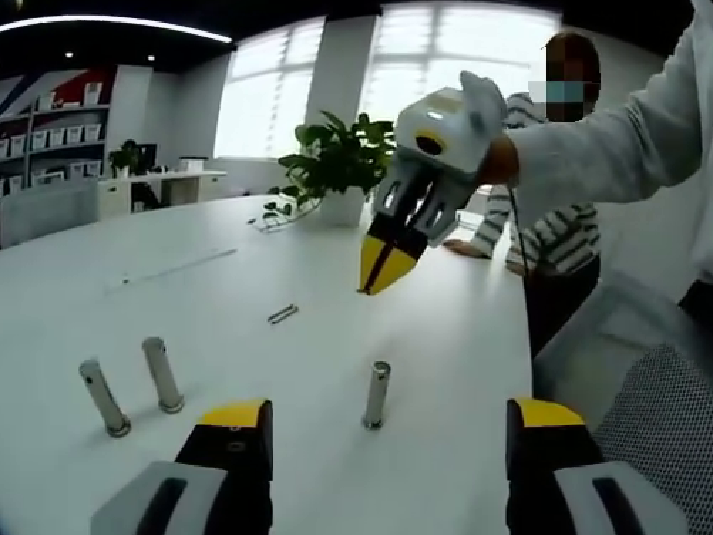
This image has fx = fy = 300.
The estimated depth of the lone pin at x=375, y=396 from the camera is 21.2 centimetres.
Between the point at x=232, y=336 and the point at x=434, y=54, the one that comes first in depth is the point at x=232, y=336.
The point at x=628, y=308 is at a depth of 22.4 centimetres.
The distance between the lens and the point at x=255, y=53 is 322.2 centimetres.
Judging by eye, the point at x=251, y=182 is 354.2 centimetres from the camera.
Depth comparison of the point at x=152, y=289 and the point at x=410, y=219: the farther is the point at x=152, y=289.
As the crow flies, the lone pin at x=375, y=396 to the point at x=152, y=289 is 38.6 centimetres.
